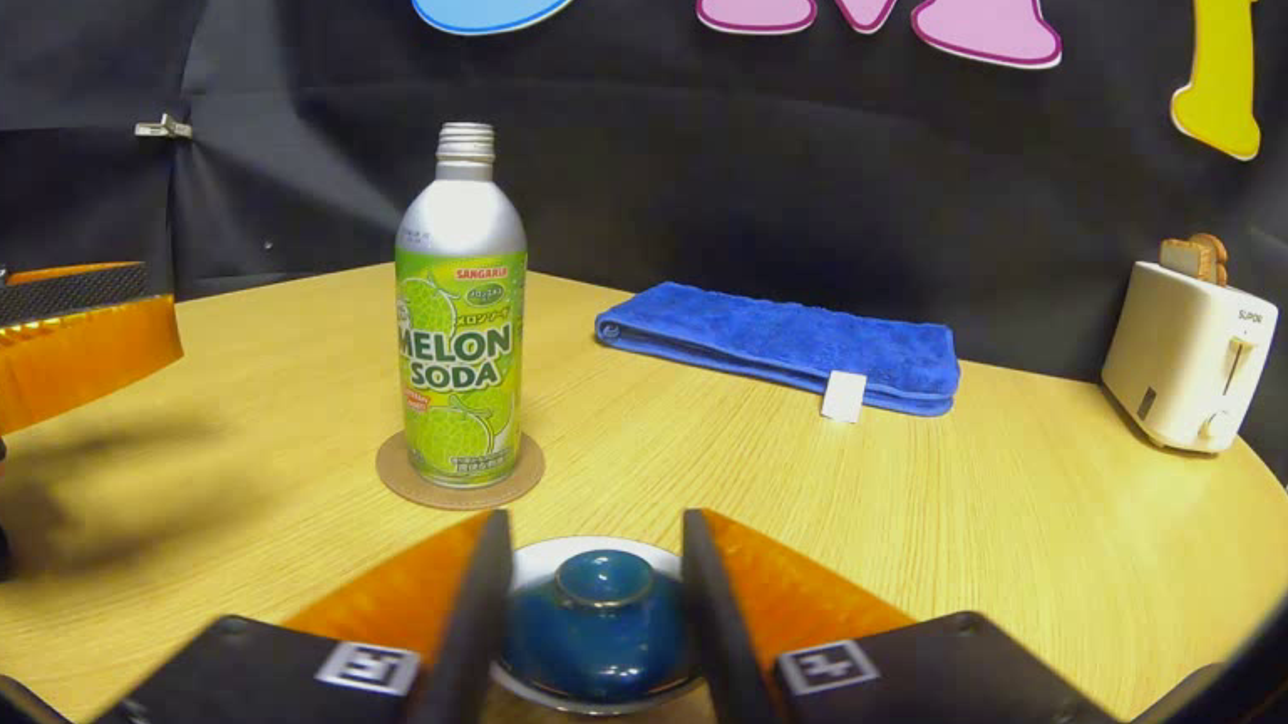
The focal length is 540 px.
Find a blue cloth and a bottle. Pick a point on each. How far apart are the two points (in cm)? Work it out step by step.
Blue cloth: pixel (784, 344), depth ≈ 48.2 cm
Bottle: pixel (464, 238), depth ≈ 22.5 cm
Offset across the image ≈ 24.6 cm
Depth offset = 48.2 - 22.5 = 25.7 cm
Distance = √(offset across the image² + depth offset²) = √(24.6² + 25.7²) = 35.6 cm
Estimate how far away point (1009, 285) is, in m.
0.448
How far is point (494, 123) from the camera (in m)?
0.692
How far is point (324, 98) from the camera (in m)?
0.845
